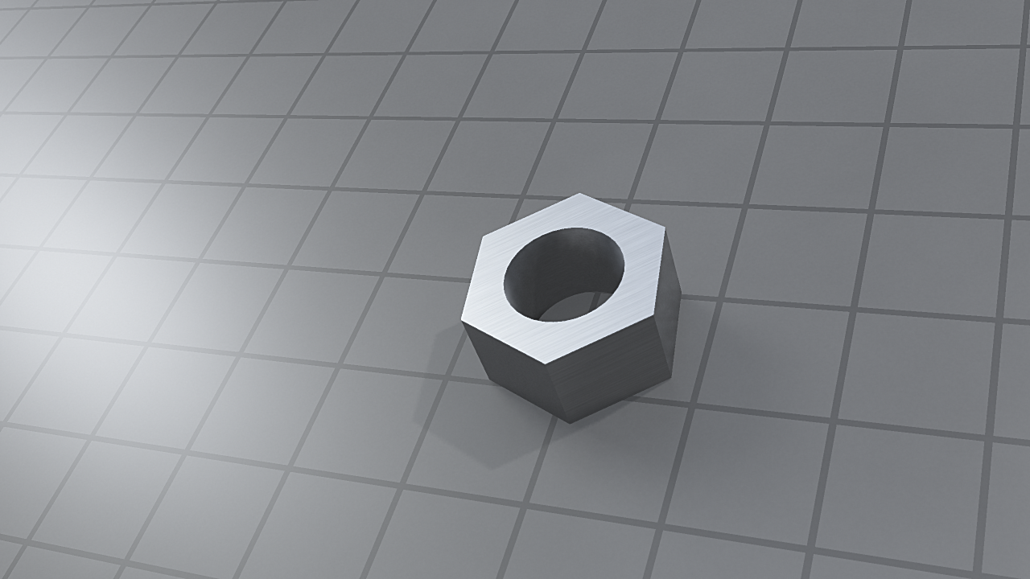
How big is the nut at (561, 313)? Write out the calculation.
Actual size ≈ 4.3 cm
Opposite edges: (476, 352), (673, 263)
Size in pixels = √((673 − 476)² + (352 − 263)²) = 216 px
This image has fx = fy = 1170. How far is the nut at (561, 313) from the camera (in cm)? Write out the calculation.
Distance = focal length × actual size ÷ size in pixels = 1170 × 4.3 ÷ 216 = 23.3 cm
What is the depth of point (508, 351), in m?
0.225
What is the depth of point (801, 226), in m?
0.249
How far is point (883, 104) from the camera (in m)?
0.266
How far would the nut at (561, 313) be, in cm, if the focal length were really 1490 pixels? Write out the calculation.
Distance = focal length × actual size ÷ size in pixels = 1490 × 4.3 ÷ 216 = 29.7 cm
